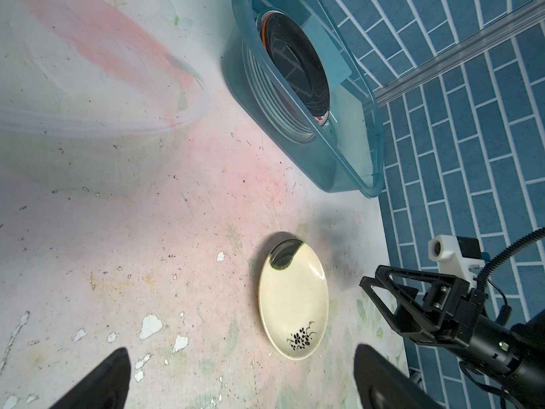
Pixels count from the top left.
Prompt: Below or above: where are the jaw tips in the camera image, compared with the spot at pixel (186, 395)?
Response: above

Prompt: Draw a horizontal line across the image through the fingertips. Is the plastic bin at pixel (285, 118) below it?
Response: no

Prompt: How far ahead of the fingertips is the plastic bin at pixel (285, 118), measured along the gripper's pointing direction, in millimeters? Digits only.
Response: 303

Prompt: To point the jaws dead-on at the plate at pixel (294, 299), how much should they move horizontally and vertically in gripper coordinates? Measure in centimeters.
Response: right by 8.2 / down by 15.8

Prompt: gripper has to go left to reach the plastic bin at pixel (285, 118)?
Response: no

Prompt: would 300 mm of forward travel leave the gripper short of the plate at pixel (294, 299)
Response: no

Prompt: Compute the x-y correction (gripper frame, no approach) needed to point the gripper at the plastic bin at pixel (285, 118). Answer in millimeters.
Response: right by 69 / up by 66

